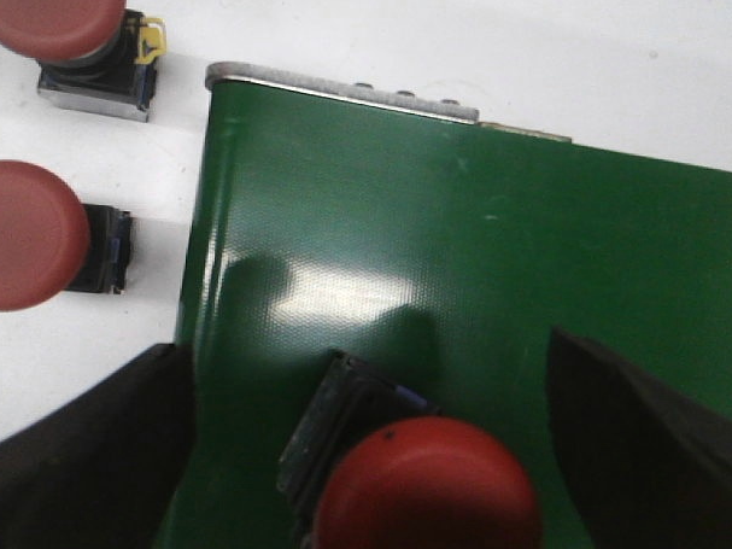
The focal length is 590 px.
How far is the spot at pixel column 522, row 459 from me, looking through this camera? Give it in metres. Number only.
0.179
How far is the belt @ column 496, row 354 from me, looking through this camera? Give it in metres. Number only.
0.179
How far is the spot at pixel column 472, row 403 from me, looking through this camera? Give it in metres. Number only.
0.177
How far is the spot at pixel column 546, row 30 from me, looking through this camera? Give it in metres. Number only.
0.261
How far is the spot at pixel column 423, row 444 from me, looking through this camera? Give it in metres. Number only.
0.099
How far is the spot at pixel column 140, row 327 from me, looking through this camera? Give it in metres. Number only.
0.226
